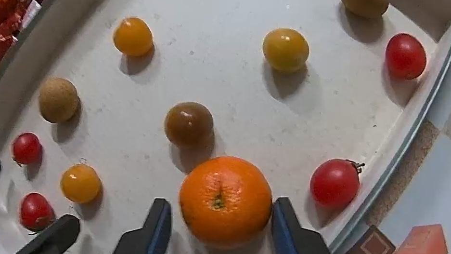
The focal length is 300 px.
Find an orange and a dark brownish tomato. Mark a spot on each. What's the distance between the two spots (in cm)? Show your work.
Orange: pixel (225, 200), depth ≈ 10.7 cm
Dark brownish tomato: pixel (188, 124), depth ≈ 12.9 cm
Gap across the image ≈ 3.2 cm
Depth gap = 12.9 - 10.7 = 2.2 cm
Straight-line distance = √(gap across the image² + depth gap²) = √(3.2² + 2.2²) = 3.9 cm
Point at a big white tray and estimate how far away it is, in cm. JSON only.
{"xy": [439, 73], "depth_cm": 10.0}
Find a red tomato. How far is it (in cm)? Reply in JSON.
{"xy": [333, 182], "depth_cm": 11.4}
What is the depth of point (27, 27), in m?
0.15
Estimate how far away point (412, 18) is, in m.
0.14
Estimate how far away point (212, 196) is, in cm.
10.8
